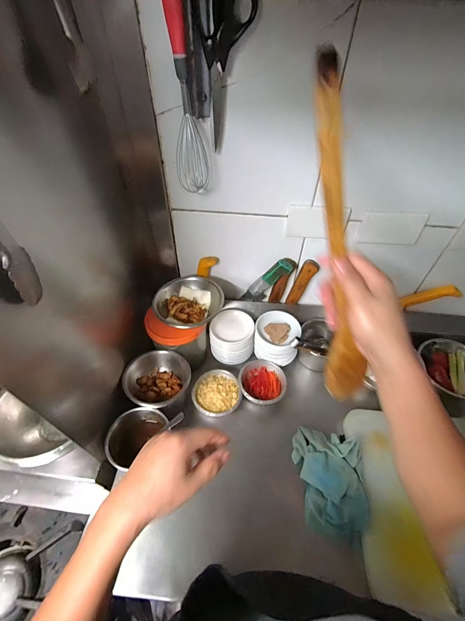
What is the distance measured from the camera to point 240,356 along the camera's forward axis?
2.438ft

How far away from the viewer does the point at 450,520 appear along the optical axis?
12.26 inches

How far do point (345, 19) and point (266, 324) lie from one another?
1.755 feet

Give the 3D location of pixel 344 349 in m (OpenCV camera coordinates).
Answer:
(0.153, 0.055, 0.386)

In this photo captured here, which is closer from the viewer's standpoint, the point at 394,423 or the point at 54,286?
the point at 394,423

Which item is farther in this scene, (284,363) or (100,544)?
(284,363)

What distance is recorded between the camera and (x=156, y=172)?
0.565 meters

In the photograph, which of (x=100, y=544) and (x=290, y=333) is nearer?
(x=100, y=544)

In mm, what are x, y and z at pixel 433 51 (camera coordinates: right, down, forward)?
(353, -450, 533)

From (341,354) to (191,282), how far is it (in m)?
0.395

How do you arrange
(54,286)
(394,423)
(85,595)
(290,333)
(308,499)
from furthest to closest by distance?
1. (290,333)
2. (54,286)
3. (308,499)
4. (394,423)
5. (85,595)

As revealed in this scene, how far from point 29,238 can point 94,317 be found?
207 millimetres

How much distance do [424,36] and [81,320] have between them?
864 mm

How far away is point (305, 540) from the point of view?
481mm

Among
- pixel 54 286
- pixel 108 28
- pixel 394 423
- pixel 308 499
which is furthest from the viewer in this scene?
pixel 54 286

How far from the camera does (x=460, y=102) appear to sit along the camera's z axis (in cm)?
52.3

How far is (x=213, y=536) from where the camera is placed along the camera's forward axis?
1.600 feet

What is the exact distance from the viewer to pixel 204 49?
42.4cm

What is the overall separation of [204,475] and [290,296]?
0.518 metres

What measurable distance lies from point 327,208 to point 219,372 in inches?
18.98

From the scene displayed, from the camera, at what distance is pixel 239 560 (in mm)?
462

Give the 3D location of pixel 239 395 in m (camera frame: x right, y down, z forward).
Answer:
(0.016, 0.203, 0.658)

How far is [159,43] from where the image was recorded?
1.433ft
